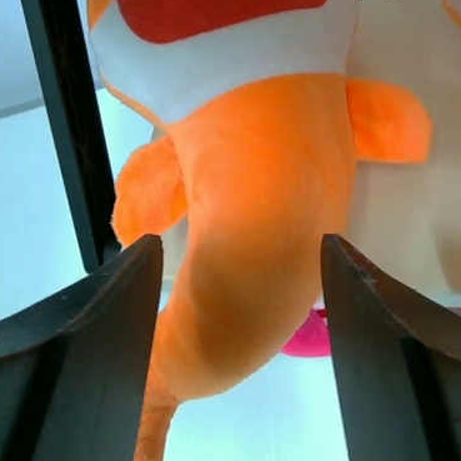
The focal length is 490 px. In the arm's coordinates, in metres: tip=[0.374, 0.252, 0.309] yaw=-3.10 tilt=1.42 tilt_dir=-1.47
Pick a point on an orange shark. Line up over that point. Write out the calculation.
Orange shark: at (224, 5)
Going straight down, the gripper lands at: (255, 258)
Offset right in the picture ≈ 0.003 m
Offset up in the picture ≈ 0.077 m
Picture right, in the arm's axes = (cos(yaw), sin(yaw)) = (cos(-3.10), sin(-3.10)) = (-0.999, -0.042)
Picture up, in the arm's axes = (-sin(yaw), cos(yaw)) = (0.042, -0.999)
Move = offset right × picture right + offset up × picture up = 0.003 × (-0.999, -0.042) + 0.077 × (0.042, -0.999) = (0.000, -0.077) m
Target = tip + move = (0.374, 0.252) + (0.000, -0.077) = (0.374, 0.175) m
Length of the move = √(0.000² + (-0.077)²) = 0.077 m
Lined up already (within 0.02 m)? 0.077 ≥ 0.02, so no
